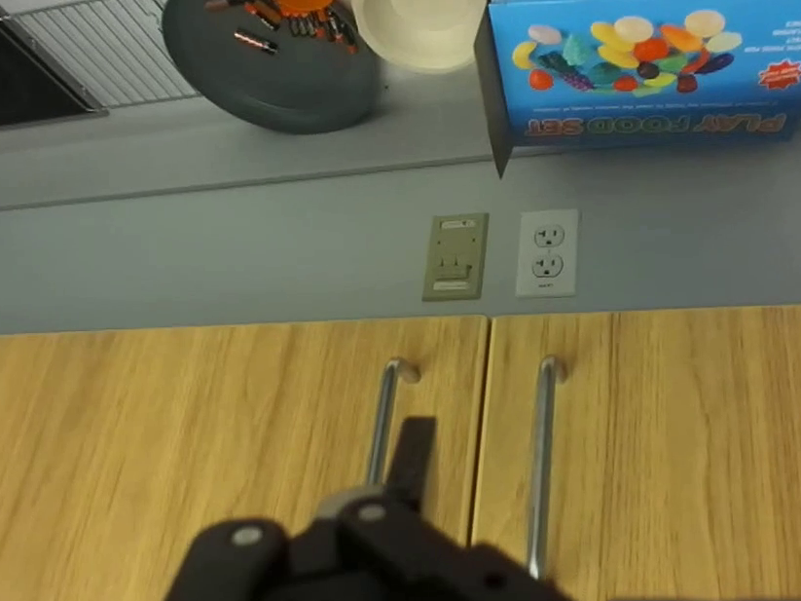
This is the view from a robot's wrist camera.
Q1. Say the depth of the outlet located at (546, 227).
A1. approximately 81.0 centimetres

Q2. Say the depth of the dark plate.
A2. approximately 91.7 centimetres

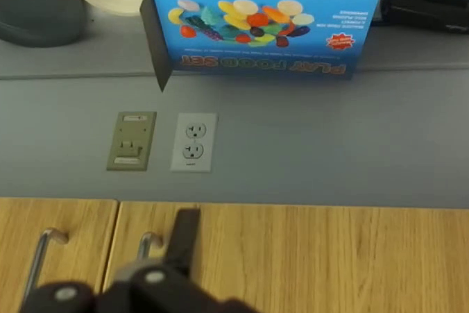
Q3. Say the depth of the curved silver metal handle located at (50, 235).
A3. approximately 37.8 centimetres

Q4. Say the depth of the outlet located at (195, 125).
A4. approximately 84.9 centimetres

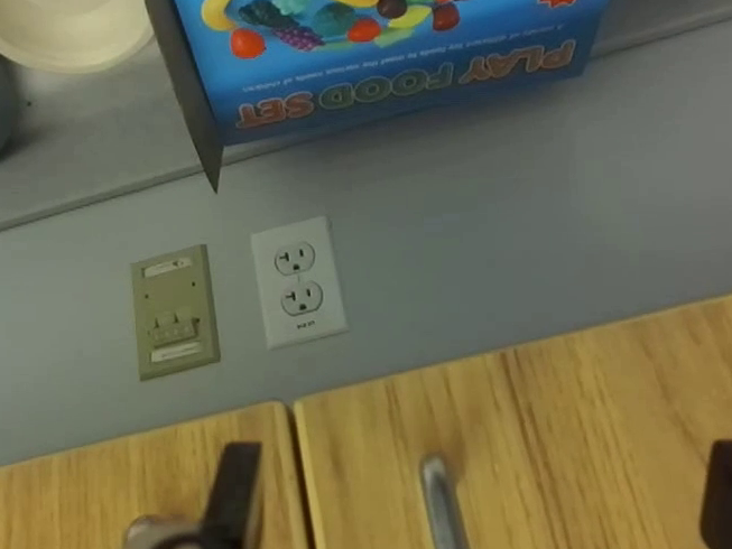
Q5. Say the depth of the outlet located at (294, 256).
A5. approximately 67.9 centimetres

